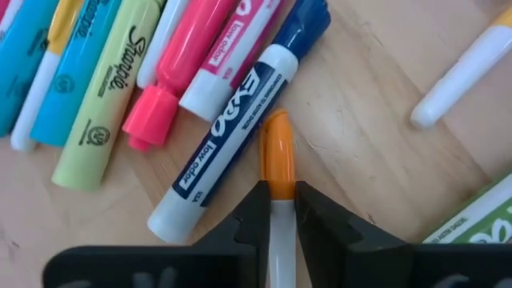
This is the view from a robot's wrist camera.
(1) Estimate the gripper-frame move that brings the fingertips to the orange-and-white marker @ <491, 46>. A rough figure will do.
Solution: Go 9 centimetres to the right, 6 centimetres up and 2 centimetres forward.
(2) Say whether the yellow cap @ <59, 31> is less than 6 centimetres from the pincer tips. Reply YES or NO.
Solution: NO.
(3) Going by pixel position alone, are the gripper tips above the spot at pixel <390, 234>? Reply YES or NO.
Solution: YES.
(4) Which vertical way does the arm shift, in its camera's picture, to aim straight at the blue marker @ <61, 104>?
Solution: Up, toward the blue marker @ <61, 104>.
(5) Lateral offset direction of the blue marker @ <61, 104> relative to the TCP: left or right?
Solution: Left, that's it.
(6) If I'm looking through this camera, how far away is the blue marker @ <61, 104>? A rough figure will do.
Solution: Maybe 11 centimetres.
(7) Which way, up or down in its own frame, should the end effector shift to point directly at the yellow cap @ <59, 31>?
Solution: In the gripper frame, pointing straight at the yellow cap @ <59, 31> requires the gripper to move up.
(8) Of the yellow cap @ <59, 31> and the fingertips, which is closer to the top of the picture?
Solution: The yellow cap @ <59, 31> is closer to the top edge than the fingertips.
